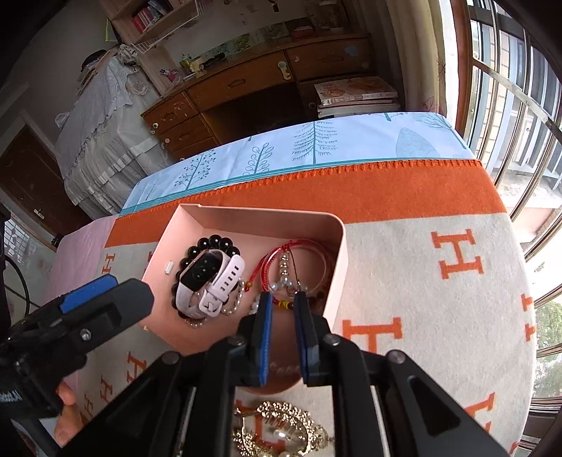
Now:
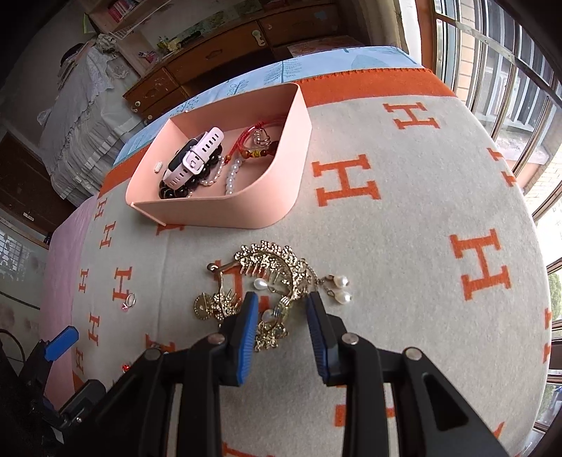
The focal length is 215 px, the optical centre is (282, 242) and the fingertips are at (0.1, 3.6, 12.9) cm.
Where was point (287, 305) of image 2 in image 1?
[300, 452]
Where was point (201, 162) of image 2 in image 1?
[218, 303]
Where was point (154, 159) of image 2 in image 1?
[164, 256]
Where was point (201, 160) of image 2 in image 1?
[219, 300]
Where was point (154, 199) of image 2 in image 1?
[165, 314]
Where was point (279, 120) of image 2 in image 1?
[310, 244]
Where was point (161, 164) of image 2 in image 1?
[171, 264]
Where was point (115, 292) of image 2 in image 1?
[129, 375]
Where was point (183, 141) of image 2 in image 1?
[196, 235]
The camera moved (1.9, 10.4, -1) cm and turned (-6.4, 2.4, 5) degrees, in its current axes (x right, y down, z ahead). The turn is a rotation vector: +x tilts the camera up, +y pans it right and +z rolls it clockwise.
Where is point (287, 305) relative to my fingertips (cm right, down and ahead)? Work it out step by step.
Same point in image 1: (300, 452)
Lens distortion: too large to triangulate
Estimated depth ≈ 12.9 cm
Right of the camera = (x - centre x) × depth / focal length = (287 - 282) × 12.9 / 215 = 0.3 cm
Down from the camera = (y - centre y) × depth / focal length = (305 - 242) × 12.9 / 215 = 3.8 cm
Offset = (right, down, depth) - fingertips = (0.3, 3.8, 12.9) - (0.1, 3.6, 12.9) = (0.2, 0.2, 0.0) cm
If I closed now, would that point be between the fingertips? yes
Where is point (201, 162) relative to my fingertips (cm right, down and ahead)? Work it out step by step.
Same point in image 1: (218, 303)
Lens distortion: too large to triangulate
Estimated depth ≈ 17.0 cm
Right of the camera ≈ -7.1 cm
Down from the camera ≈ -6.9 cm
Offset = (right, down, depth) - fingertips = (-7.1, -6.9, 17.0) - (0.1, 3.6, 12.9) = (-7.2, -10.5, 4.1) cm
If I closed now, would that point be between the fingertips? no
